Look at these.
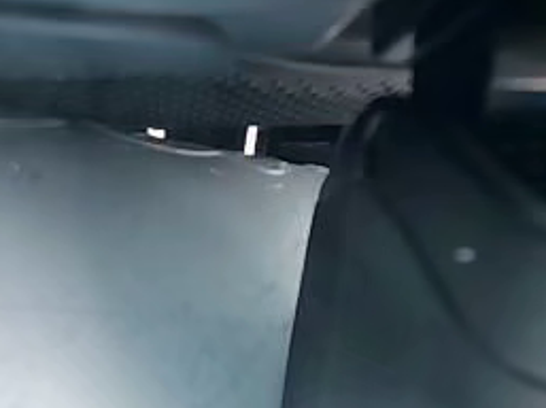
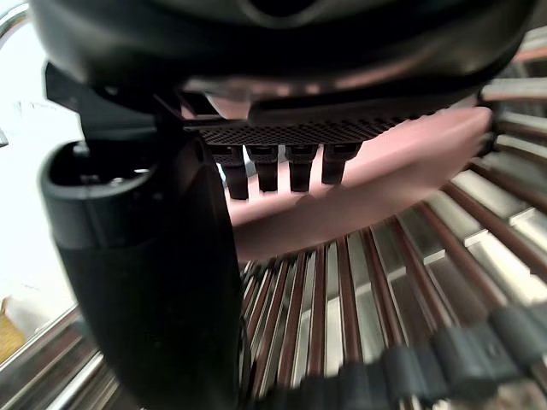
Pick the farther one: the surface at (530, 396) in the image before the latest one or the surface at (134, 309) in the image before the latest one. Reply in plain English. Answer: For the surface at (530, 396) in the image before the latest one versus the surface at (134, 309) in the image before the latest one, the deeper object is the surface at (134, 309) in the image before the latest one.
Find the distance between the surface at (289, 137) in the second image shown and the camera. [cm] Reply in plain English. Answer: Relative to the camera, the surface at (289, 137) in the second image shown sits at a depth of 7.5 centimeters.
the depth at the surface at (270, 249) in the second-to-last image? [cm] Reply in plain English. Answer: The distance from the camera to the surface at (270, 249) in the second-to-last image is 8.1 centimeters.
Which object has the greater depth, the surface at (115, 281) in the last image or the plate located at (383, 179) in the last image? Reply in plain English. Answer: Of the two, the surface at (115, 281) in the last image and the plate located at (383, 179) in the last image, the farther is the plate located at (383, 179) in the last image.
